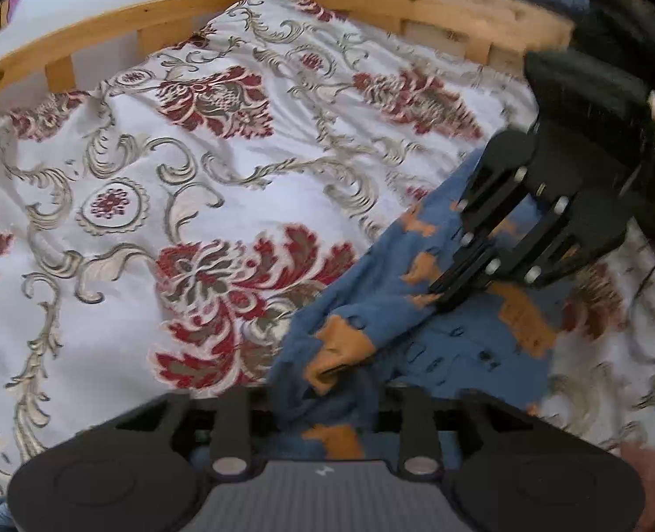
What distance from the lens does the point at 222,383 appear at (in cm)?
17.4

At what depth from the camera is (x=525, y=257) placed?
0.17 metres

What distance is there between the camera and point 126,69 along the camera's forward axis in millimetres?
404

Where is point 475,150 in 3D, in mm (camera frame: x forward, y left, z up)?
(373, -189, 152)

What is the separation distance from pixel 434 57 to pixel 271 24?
11.31 inches

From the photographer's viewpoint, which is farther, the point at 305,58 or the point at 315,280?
the point at 305,58

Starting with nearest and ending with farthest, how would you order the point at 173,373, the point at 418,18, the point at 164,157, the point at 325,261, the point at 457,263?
the point at 173,373 → the point at 457,263 → the point at 325,261 → the point at 164,157 → the point at 418,18

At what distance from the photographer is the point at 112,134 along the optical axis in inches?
11.47

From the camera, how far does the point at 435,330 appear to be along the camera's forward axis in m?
0.20

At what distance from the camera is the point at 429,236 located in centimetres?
26.3

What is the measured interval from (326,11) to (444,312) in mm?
581

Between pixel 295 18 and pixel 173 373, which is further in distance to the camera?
pixel 295 18

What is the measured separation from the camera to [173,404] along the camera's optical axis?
3.03 inches

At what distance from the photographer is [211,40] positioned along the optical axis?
0.45 m

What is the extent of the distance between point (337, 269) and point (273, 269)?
0.154ft

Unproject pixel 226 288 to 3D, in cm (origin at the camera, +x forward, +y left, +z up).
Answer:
(22.2, 7.1, -1.5)

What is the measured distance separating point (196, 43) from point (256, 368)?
0.57m
